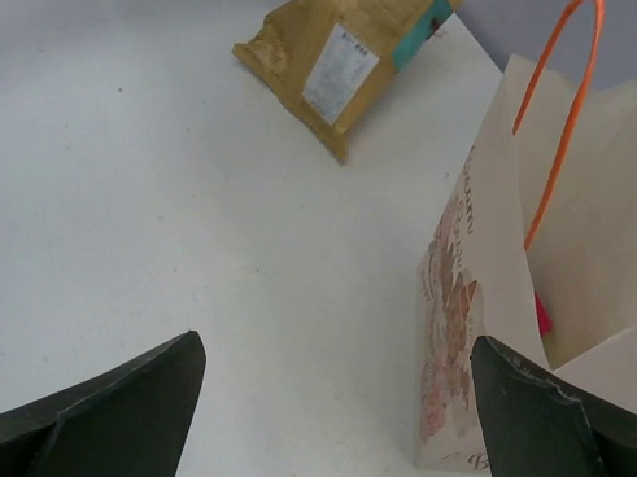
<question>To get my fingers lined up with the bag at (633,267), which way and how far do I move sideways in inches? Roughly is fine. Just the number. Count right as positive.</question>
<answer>+8</answer>
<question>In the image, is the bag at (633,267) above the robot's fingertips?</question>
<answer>Yes.</answer>
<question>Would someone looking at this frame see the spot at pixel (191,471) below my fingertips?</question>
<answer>Yes.</answer>
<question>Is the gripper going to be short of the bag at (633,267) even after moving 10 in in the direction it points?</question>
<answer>No.</answer>
